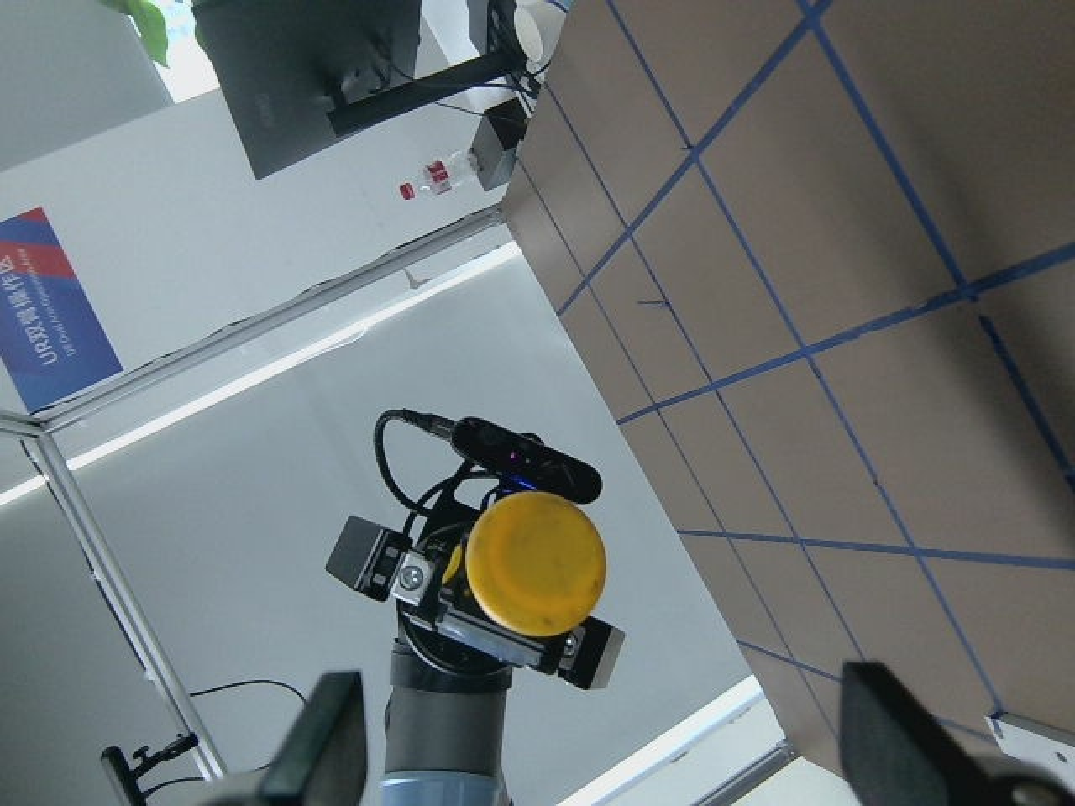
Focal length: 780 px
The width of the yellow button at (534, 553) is 1.5 in.
